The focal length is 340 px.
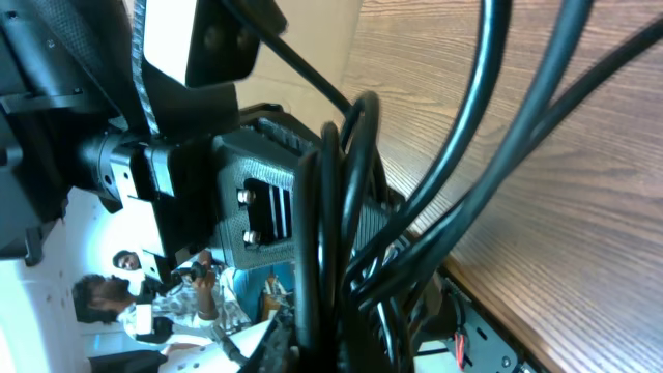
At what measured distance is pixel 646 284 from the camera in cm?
26.6

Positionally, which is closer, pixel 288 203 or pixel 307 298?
pixel 307 298

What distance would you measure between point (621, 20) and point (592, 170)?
135mm

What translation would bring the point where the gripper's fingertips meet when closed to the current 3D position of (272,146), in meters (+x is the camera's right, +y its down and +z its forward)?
(-0.023, -0.051, 0.047)

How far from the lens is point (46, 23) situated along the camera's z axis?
0.489ft

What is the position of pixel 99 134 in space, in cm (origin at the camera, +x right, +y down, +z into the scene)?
(-12.4, -2.7, 18.1)

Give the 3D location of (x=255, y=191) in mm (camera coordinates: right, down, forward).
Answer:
(-31, 3, 144)

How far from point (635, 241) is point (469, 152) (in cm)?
20.2

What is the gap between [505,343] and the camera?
349 millimetres

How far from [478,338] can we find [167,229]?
0.370m

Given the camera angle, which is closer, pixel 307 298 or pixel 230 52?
pixel 307 298

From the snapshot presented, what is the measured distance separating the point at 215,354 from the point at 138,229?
24.7 cm

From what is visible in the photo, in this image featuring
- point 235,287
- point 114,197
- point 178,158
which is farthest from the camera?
point 235,287

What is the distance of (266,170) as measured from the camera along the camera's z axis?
5.31 inches

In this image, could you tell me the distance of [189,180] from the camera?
0.133 m

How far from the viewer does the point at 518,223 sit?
0.371m

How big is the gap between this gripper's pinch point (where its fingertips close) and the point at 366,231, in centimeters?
4.2

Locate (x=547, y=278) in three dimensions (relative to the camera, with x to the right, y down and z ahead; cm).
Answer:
(22.1, 9.4, 33.7)

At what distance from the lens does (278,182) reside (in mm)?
136

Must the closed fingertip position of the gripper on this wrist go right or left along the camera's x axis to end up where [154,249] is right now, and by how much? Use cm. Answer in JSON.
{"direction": "left", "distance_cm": 7.2}

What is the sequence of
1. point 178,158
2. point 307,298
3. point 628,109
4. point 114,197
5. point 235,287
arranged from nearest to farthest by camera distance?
point 307,298
point 178,158
point 114,197
point 628,109
point 235,287

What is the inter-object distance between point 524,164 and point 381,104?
1.101 feet

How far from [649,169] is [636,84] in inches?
2.90

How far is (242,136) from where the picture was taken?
0.142 metres

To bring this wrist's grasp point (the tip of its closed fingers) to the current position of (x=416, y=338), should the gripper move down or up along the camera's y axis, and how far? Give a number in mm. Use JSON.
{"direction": "down", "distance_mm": 133}

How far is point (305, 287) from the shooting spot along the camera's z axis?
0.073 m

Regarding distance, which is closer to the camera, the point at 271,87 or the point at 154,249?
the point at 154,249
